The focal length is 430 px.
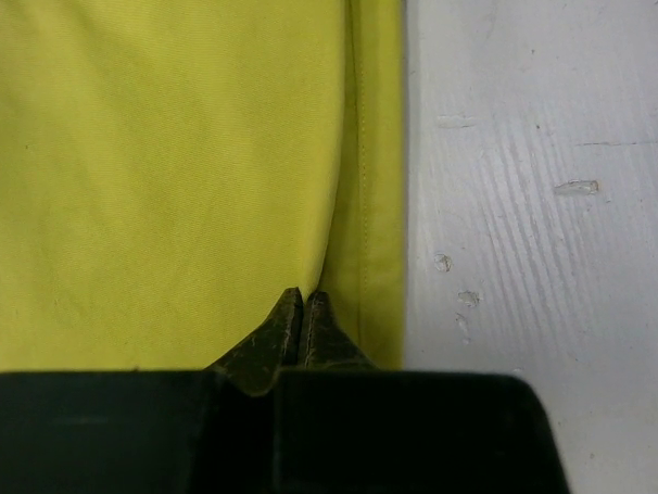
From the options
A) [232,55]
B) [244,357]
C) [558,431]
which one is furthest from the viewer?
[232,55]

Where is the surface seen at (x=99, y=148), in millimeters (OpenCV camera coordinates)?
(-101, -43, 185)

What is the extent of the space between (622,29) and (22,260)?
0.832 ft

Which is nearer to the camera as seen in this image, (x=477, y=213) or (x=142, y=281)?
(x=477, y=213)

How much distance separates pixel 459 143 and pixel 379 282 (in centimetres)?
5.8

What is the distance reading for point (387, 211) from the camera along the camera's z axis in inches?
6.16

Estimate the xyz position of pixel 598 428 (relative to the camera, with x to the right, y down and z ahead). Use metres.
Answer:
(0.091, 0.061, 0.142)

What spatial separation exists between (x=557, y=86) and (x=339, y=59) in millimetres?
78

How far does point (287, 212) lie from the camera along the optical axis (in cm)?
16.5

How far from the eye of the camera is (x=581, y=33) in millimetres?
147

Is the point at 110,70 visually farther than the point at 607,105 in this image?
Yes

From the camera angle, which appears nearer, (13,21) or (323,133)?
(323,133)

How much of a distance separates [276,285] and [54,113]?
12.9 centimetres

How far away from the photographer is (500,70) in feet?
0.499

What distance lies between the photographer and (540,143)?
14.9 centimetres

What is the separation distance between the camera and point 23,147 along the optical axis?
190 millimetres

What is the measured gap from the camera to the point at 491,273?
0.150m

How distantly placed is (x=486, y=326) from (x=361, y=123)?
0.087m

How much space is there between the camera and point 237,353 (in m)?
0.090

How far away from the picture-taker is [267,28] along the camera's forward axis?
0.168m

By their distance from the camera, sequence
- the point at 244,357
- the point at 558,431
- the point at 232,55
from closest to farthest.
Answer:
1. the point at 244,357
2. the point at 558,431
3. the point at 232,55

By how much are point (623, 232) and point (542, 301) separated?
0.114ft

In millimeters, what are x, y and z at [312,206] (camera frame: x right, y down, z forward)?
(-6, -15, 161)
